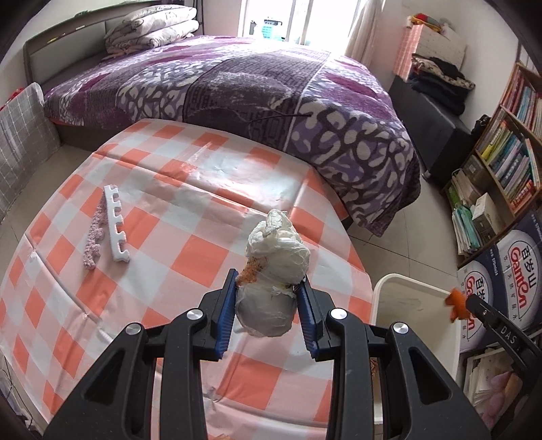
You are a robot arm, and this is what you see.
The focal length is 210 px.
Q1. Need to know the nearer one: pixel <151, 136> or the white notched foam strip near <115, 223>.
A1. the white notched foam strip near <115, 223>

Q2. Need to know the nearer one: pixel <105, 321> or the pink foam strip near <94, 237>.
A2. pixel <105, 321>

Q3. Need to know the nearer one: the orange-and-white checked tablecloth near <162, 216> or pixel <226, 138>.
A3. the orange-and-white checked tablecloth near <162, 216>

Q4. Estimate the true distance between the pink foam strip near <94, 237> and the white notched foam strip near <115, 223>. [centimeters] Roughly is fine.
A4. around 4 cm

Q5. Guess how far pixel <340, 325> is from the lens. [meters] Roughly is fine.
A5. around 0.07 m

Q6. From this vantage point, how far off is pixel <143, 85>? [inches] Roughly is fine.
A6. around 16 in

